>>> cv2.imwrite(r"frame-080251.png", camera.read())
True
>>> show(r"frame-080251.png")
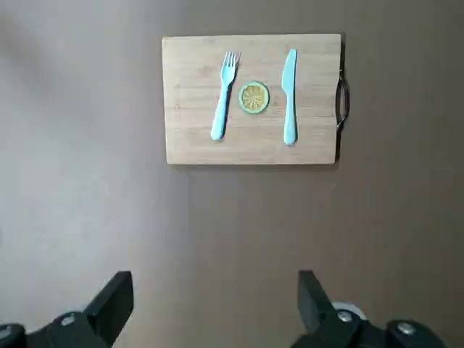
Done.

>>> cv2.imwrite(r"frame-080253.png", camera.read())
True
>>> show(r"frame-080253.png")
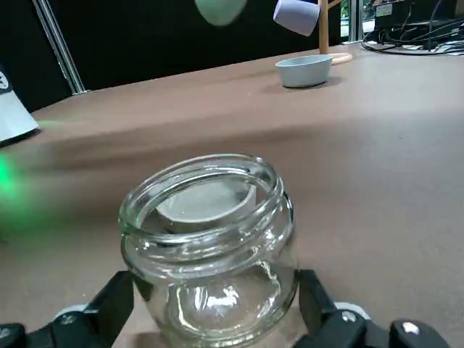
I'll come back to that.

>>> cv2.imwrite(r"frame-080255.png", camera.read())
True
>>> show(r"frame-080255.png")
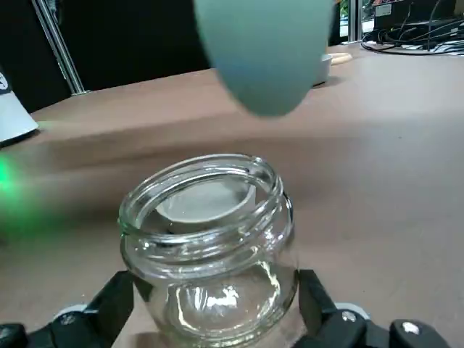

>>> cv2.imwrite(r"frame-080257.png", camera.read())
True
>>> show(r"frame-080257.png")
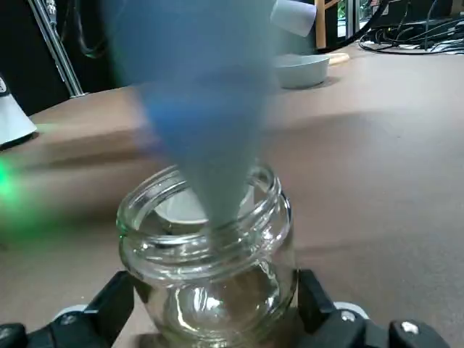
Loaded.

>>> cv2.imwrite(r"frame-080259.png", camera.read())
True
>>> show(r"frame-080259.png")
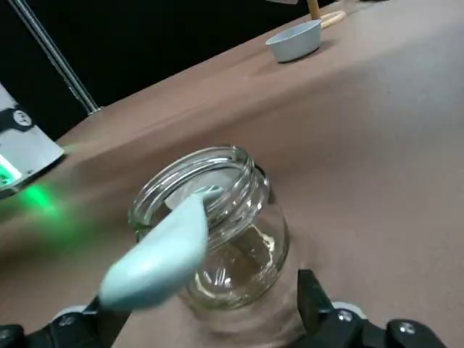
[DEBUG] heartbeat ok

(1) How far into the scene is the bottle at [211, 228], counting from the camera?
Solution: 13.2 cm
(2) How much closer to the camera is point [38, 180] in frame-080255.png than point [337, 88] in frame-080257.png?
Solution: 15.5 cm
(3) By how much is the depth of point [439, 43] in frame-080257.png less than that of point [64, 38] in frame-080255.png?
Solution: 40.6 cm
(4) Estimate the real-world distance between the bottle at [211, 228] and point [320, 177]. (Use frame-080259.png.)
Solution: 12.9 cm
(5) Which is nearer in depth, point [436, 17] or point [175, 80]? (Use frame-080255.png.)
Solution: Point [436, 17]
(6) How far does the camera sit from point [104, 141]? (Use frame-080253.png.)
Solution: 48.0 cm
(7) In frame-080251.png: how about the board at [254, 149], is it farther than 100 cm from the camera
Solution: Nope
